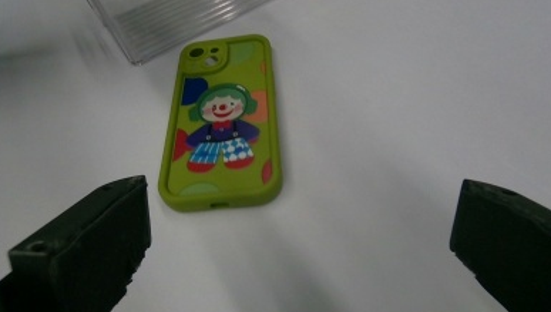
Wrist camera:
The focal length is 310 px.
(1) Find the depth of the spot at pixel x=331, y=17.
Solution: Close to 28 cm.
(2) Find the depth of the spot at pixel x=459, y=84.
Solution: Close to 22 cm.
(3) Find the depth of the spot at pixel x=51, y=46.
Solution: Close to 31 cm.
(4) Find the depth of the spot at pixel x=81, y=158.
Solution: Close to 22 cm.
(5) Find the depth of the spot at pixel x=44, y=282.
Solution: Close to 5 cm.
